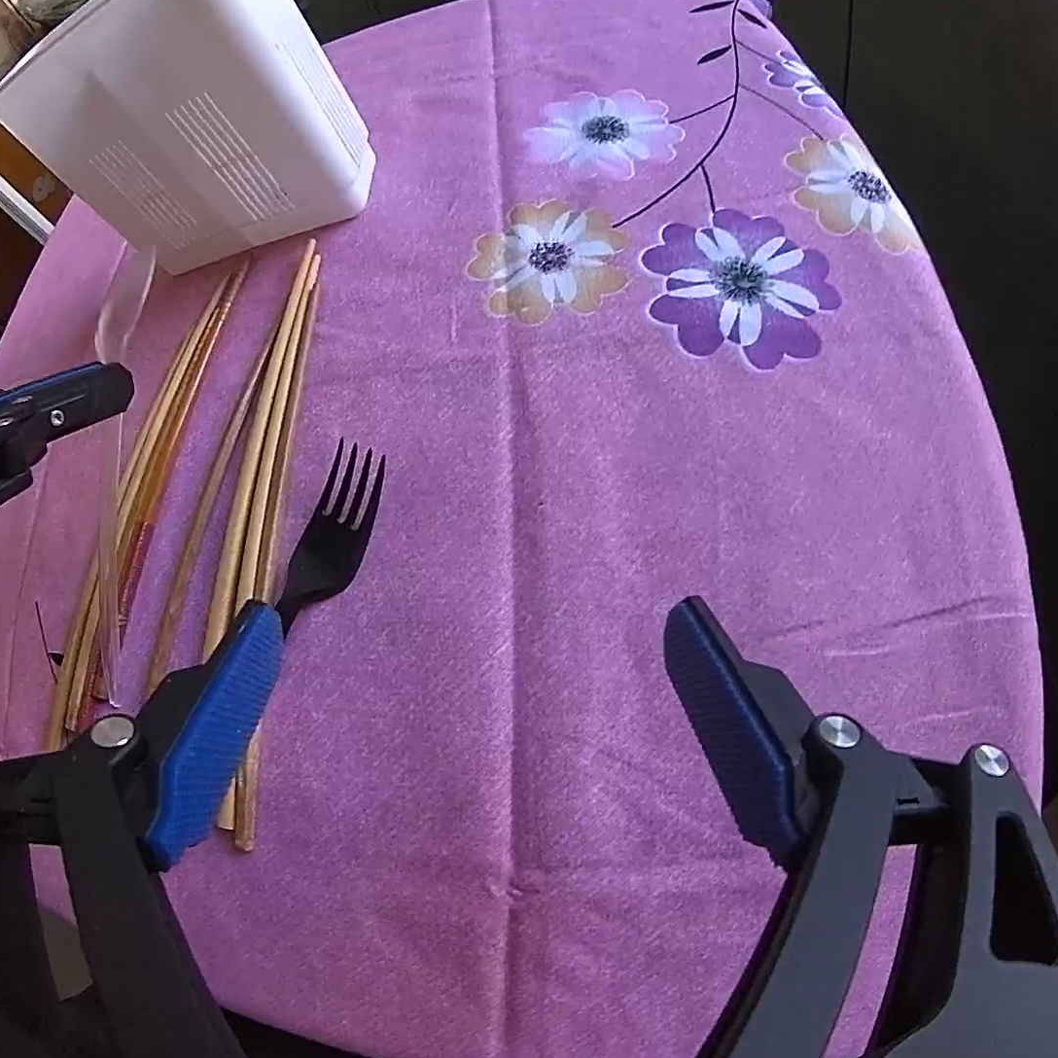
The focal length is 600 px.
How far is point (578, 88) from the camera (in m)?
0.264
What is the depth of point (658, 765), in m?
0.143
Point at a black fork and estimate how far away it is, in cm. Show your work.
Pixel: (325, 561)
Opposite edges: (306, 607), (372, 452)
Size in the image = √((372 - 306)² + (607 - 452)²) = 168 px
Physical size ≈ 5.7 cm
Depth = focal length · physical size / size in the image = 600 · 5.7 / 168 = 20.4 cm
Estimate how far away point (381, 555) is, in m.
0.195
